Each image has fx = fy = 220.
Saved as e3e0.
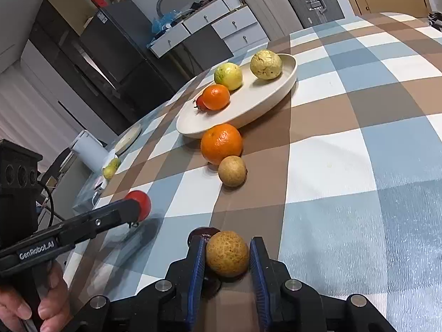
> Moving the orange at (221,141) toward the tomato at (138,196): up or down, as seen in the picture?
down
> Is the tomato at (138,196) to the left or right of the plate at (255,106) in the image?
left
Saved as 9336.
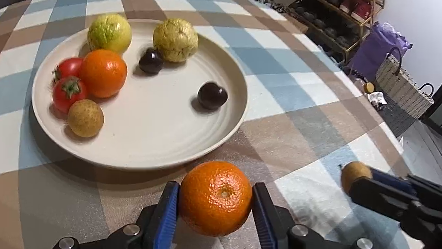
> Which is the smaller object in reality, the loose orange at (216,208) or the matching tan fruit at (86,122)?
the matching tan fruit
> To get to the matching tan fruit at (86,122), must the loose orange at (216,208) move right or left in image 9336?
left
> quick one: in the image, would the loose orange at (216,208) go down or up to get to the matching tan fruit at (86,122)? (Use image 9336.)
up
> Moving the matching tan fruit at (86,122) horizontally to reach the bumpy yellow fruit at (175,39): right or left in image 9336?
right
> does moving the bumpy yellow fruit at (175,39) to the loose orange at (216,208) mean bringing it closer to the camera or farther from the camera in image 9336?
closer
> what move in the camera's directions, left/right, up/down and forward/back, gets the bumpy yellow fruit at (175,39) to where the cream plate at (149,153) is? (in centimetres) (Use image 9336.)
left 0.9 centimetres, then down 10.4 centimetres, then back 4.4 centimetres
